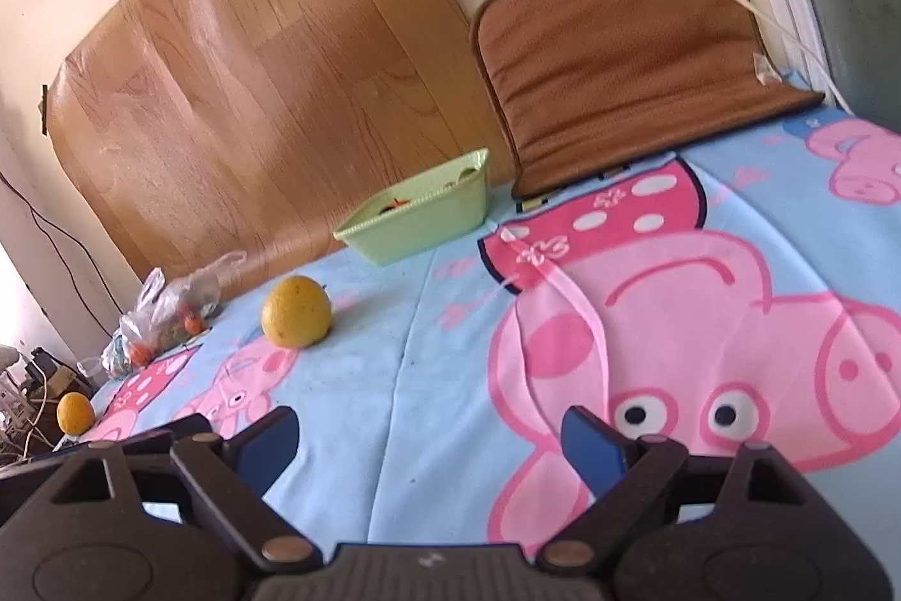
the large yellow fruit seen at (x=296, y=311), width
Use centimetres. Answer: About 6.5 centimetres
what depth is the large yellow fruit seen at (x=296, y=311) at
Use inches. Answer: About 15.1 inches
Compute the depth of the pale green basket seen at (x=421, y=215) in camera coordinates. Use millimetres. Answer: About 448 millimetres
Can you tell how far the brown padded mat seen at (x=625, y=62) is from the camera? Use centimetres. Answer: About 49.1 centimetres
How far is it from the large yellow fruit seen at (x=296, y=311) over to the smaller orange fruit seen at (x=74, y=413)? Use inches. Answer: About 17.7 inches
